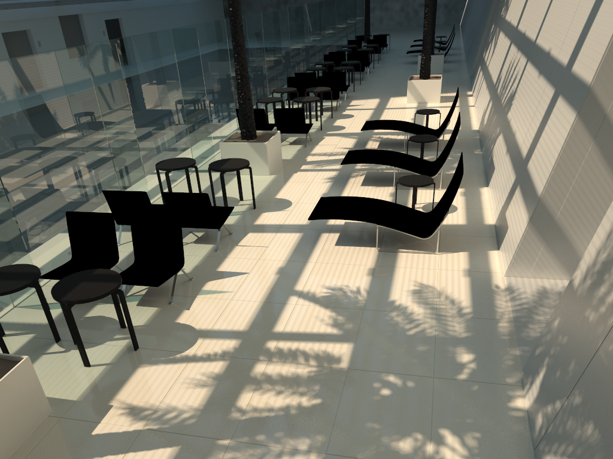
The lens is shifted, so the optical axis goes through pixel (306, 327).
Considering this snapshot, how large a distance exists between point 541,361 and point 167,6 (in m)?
35.7

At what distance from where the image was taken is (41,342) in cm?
583

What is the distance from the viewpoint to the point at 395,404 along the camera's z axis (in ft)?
15.3

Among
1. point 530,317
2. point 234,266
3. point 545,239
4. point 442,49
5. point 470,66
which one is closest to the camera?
point 530,317

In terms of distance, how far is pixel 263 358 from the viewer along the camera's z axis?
17.6 ft

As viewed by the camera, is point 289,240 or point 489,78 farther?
point 489,78

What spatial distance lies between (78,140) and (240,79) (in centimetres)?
391

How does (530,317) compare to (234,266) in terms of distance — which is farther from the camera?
(234,266)

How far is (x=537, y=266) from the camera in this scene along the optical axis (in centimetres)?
638

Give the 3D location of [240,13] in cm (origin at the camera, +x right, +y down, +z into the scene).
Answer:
(-121, -575, 957)

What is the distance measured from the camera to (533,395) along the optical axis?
4.49 metres

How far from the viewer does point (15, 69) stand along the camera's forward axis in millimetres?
6251

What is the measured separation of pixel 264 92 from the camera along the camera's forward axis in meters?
15.1

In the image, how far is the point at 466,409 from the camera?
4586mm

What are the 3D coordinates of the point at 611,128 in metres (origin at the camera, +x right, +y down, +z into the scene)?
(3.16, -2.06, 5.41)

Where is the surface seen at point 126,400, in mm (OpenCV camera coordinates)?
(-1698, 697, 4927)

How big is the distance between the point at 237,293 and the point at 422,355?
2507mm

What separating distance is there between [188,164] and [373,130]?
630cm

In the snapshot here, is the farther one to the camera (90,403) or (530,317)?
(530,317)

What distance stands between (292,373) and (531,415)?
218cm

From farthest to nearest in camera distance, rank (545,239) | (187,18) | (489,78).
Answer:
(187,18)
(489,78)
(545,239)

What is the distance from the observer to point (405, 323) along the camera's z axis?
5.78m

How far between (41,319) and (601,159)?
6.60 meters
